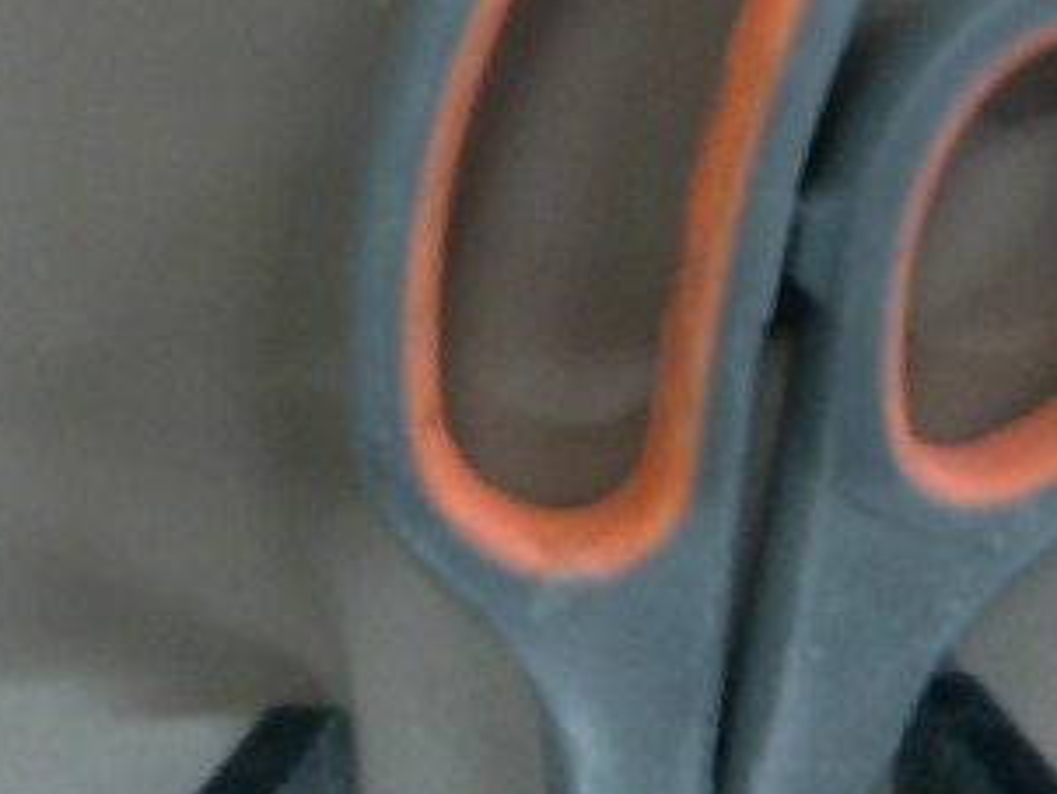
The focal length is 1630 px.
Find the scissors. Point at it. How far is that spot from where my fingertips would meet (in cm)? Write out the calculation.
Where the fingertips would meet: at (607, 758), depth ≈ 16.0 cm
Scissors: at (726, 718), depth ≈ 14.0 cm
Forward = object depth - fingertip depth = 14.0 - 16.0 = -2.0 cm
Right of the fingertips ≈ 0.9 cm
Down from the fingertips ≈ -1.1 cm
Straight-line distance = √(forward² + right² + down²) = √((-2.0)² + 0.9² + (-1.1)²) = 2.5 cm
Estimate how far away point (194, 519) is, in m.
0.139
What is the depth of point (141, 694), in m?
0.142
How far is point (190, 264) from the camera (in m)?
0.136
